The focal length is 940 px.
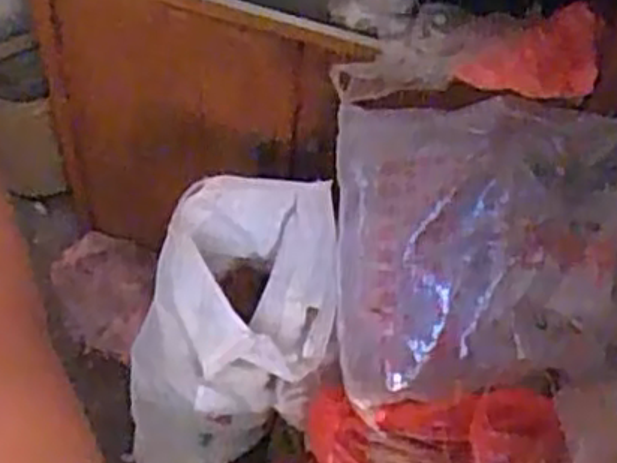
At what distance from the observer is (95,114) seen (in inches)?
55.65

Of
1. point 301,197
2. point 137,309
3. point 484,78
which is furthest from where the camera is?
point 137,309

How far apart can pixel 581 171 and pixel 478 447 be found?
321mm

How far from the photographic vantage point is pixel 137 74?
4.356 ft

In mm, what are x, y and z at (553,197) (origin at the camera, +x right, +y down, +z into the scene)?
(276, -40, 1055)

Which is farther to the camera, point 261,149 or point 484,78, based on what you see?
point 261,149

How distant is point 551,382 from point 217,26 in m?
0.60

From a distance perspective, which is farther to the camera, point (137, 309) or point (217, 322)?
point (137, 309)

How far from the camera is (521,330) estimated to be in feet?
3.61

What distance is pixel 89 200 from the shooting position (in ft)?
4.93

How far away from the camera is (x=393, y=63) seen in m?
1.13

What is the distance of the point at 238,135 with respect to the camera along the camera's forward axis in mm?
1287

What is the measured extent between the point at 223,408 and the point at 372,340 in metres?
0.20

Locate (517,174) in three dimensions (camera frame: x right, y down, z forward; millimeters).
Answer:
(238, -66, 1061)

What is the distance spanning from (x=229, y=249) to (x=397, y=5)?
1.361ft

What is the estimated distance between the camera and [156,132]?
137.4cm

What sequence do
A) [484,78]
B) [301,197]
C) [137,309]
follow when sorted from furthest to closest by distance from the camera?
[137,309] → [301,197] → [484,78]

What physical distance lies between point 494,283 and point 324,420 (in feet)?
0.84

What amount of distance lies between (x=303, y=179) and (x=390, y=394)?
29.0 centimetres

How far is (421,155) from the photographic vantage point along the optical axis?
1.10m

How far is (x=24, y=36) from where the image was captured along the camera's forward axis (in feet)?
4.56

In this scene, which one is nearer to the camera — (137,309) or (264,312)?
(264,312)

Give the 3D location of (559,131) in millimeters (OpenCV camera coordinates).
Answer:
(281, -114, 1042)
